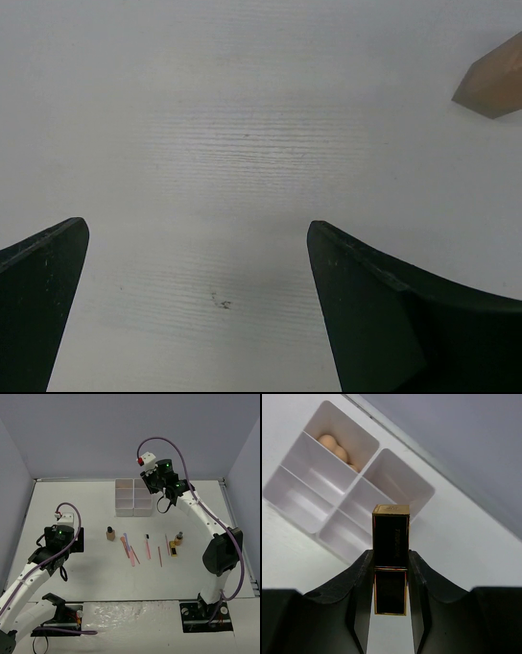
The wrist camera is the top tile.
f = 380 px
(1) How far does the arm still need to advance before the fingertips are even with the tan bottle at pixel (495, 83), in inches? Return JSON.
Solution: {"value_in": 4.2}
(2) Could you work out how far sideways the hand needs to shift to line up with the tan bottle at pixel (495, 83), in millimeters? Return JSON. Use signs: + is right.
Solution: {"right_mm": 175}
